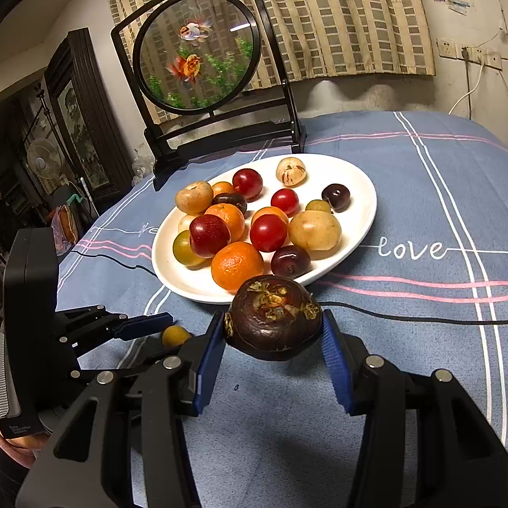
In the real world, how wide is the dark brown fruit at pixel (272, 318)? Answer: 0.04 metres
How far does the white plate at pixel (194, 284) sit from the tan round fruit at pixel (313, 230)? Answer: 0.13 metres
The tan round fruit at pixel (313, 230) is how far from the camera? Answer: 0.19 metres
